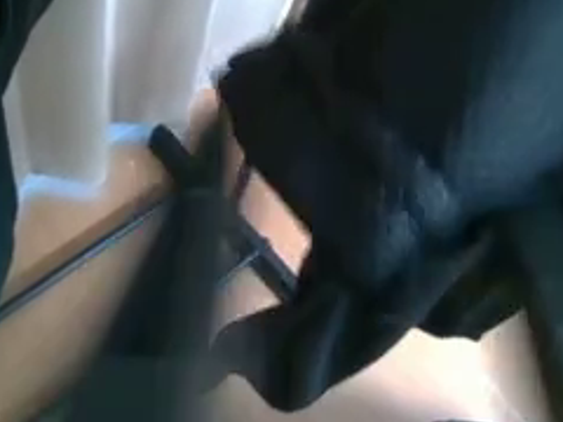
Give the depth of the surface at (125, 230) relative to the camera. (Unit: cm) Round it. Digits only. 129
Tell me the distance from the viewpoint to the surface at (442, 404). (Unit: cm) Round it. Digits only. 129
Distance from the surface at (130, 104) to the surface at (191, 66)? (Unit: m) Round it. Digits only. 0.13
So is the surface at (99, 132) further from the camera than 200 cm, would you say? No.
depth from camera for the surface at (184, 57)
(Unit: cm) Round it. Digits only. 116
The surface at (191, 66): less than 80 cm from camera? No.
